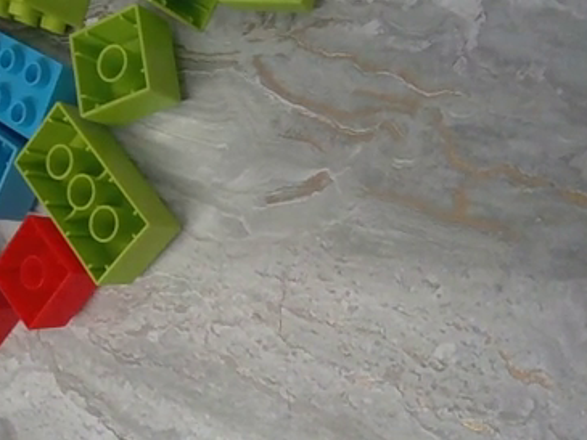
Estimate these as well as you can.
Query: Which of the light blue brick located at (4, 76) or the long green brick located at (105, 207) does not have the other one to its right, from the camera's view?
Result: The long green brick.
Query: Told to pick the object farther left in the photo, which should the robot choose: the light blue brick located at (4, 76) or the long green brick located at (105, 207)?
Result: The light blue brick.
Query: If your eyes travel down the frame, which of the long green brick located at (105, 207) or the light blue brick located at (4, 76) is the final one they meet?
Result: The long green brick.
